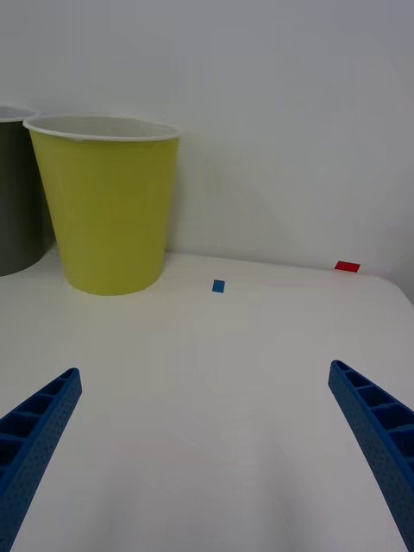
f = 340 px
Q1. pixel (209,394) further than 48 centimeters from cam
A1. No.

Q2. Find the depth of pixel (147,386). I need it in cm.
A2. 36 centimeters.

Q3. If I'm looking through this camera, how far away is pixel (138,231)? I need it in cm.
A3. 46 centimeters.

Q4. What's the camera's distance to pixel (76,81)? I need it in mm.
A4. 516 millimeters.

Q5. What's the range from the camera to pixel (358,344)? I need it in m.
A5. 0.44 meters.

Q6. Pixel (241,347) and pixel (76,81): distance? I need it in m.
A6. 0.47 meters.

